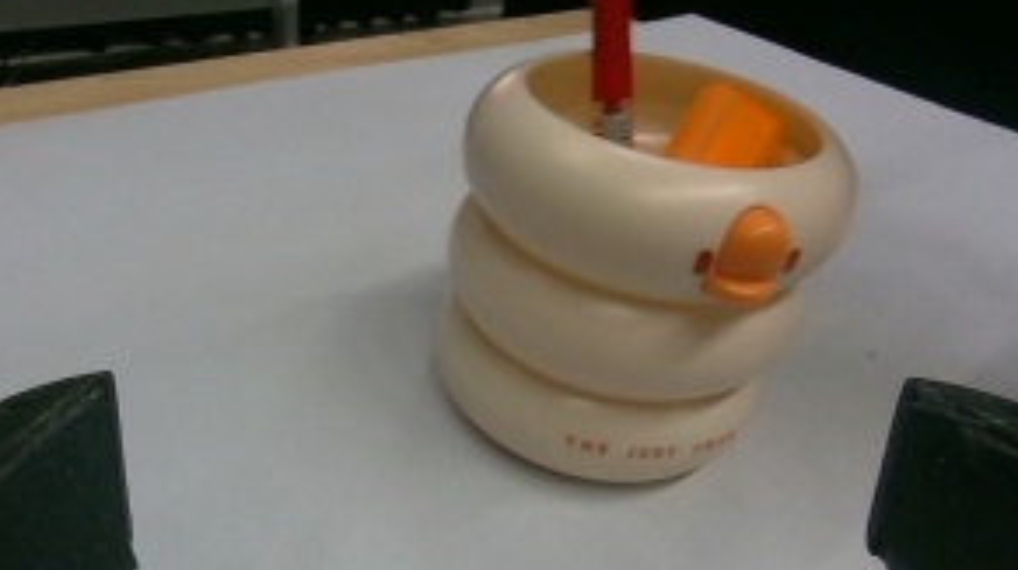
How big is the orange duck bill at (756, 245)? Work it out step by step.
Actual size ≈ 2.1 cm
Opposite edges: (731, 297), (775, 210)
Apparent size = sqrt((775 - 731)^2 + (297 - 210)^2) = 97 px
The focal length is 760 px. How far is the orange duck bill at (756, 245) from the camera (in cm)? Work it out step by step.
Distance = focal length * actual size / apparent size = 760 * 2.1 / 97 = 16.5 cm
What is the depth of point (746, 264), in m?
0.167
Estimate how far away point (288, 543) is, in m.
0.200
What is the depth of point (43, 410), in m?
0.074
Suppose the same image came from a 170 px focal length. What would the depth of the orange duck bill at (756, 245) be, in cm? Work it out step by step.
Distance = focal length * actual size / apparent size = 170 * 2.1 / 97 = 3.7 cm
